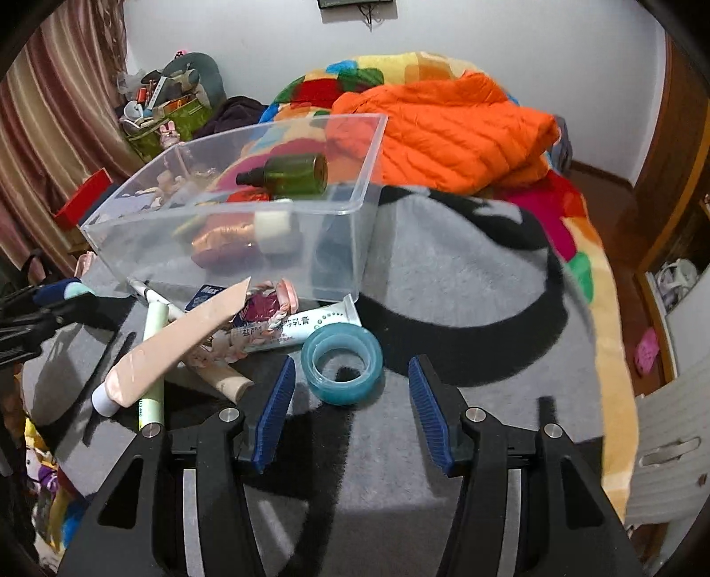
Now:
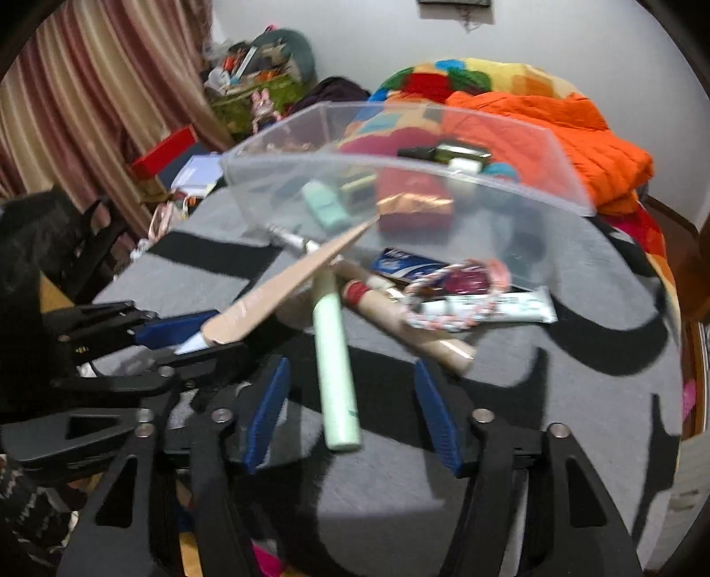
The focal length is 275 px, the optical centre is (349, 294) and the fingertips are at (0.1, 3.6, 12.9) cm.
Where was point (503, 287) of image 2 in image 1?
[288, 309]
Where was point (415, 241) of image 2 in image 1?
[231, 271]
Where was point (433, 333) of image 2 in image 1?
[214, 371]
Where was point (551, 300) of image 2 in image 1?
[356, 309]
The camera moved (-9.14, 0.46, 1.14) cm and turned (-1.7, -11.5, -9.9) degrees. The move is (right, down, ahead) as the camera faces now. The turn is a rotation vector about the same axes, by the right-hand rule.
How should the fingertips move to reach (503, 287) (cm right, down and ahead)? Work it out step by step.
In image 1: (288, 309)
Lens distortion: too large to triangulate
Depth: about 14.0 cm
Right of the camera: about 8.9 cm
Down from the camera: about -0.4 cm
Offset = (right, down, depth) - fingertips = (8.9, -0.4, 14.0) - (0.1, 3.6, 12.9) = (8.8, -4.0, 1.1) cm
Is that point where the fingertips would close? no
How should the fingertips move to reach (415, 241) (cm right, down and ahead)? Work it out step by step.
In image 1: (231, 271)
Lens distortion: too large to triangulate
Depth: about 17.4 cm
Right of the camera: about 4.3 cm
Down from the camera: about -3.5 cm
Offset = (right, down, depth) - fingertips = (4.3, -3.5, 17.4) - (0.1, 3.6, 12.9) = (4.2, -7.1, 4.5) cm
Is that point where the fingertips would close? no
